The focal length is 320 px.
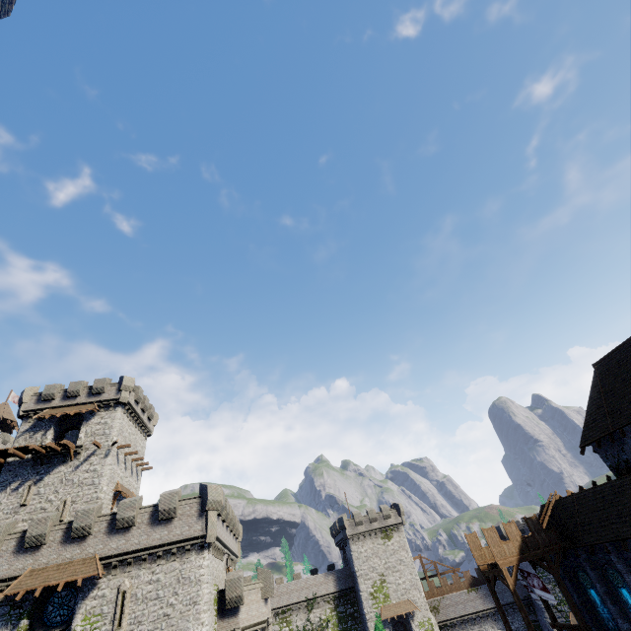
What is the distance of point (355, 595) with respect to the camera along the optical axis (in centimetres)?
4956

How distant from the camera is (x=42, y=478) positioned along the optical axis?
30.9 meters

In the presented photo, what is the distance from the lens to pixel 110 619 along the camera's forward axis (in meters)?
21.2

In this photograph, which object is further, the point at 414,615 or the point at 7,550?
the point at 414,615

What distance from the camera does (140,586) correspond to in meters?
22.4

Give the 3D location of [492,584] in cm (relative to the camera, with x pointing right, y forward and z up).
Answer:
(1385, 2469, -2102)

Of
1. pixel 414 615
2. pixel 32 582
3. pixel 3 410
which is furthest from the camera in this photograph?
pixel 3 410

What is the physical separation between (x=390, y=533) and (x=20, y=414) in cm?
5502

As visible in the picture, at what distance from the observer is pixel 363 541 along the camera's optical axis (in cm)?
5197

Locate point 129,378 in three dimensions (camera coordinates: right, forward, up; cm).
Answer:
(-2242, 3806, -755)

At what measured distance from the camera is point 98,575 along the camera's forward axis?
21656 millimetres

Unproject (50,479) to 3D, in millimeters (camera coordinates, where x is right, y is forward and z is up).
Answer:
(-25932, 30906, -16081)

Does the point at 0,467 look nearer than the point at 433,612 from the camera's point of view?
Yes

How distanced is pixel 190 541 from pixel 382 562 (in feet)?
131

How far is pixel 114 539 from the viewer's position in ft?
77.7

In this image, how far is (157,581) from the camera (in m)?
22.7

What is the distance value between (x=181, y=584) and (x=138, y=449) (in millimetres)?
21831

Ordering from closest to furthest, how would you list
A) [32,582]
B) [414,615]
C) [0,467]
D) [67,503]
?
[32,582], [67,503], [0,467], [414,615]

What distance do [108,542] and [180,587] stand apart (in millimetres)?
6370

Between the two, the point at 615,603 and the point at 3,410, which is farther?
the point at 3,410

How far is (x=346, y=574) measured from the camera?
50969mm

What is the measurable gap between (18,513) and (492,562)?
41.4 metres

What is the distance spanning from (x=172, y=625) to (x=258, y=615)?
7.97 meters
